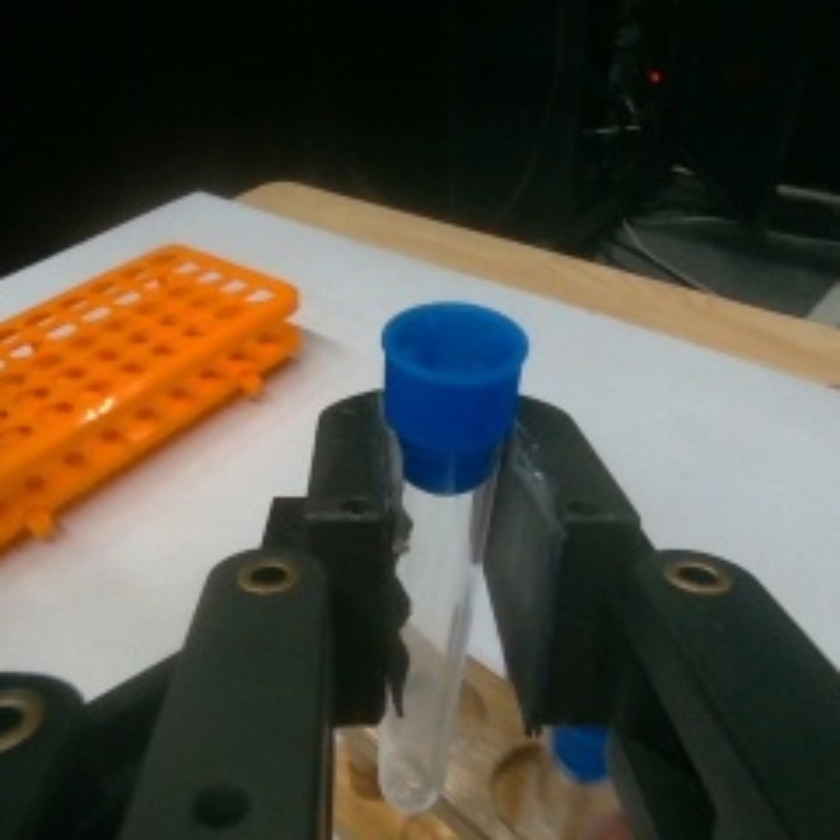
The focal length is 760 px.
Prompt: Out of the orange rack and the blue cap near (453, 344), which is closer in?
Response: The blue cap is closer to the camera.

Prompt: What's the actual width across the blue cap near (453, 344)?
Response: Probably around 0.5 inches.

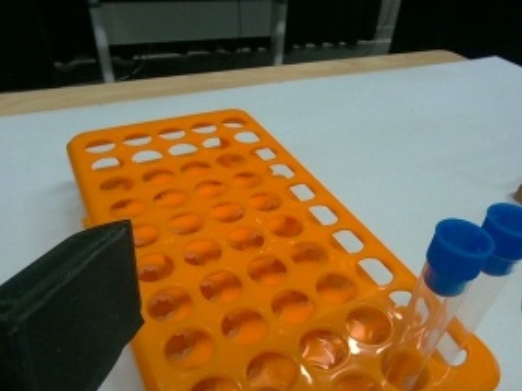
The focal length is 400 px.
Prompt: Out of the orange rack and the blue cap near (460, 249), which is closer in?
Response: The blue cap is closer to the camera.

